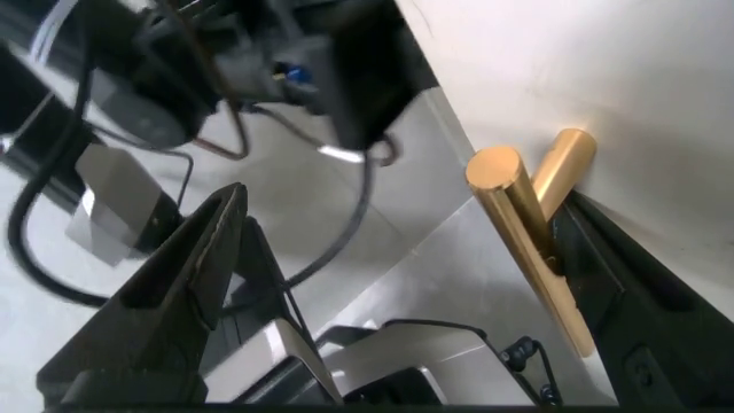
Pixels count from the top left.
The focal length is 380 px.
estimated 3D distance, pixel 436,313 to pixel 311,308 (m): 0.370
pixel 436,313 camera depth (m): 1.020
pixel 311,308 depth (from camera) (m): 1.125
